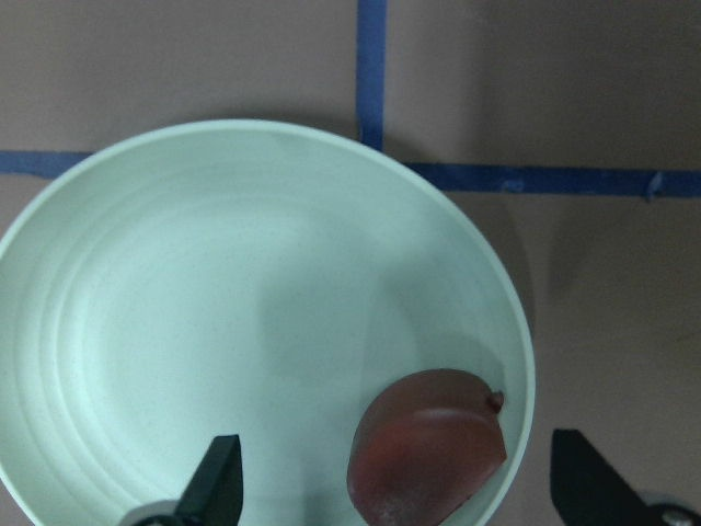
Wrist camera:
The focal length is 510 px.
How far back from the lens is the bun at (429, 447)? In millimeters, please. about 170 mm
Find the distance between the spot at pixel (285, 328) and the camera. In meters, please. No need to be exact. about 0.20 m
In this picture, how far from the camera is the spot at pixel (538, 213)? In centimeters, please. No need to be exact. about 19 cm
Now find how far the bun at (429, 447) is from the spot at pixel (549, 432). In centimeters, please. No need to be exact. about 7 cm
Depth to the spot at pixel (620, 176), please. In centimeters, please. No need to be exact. about 19 cm
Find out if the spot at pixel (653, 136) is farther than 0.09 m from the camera yes
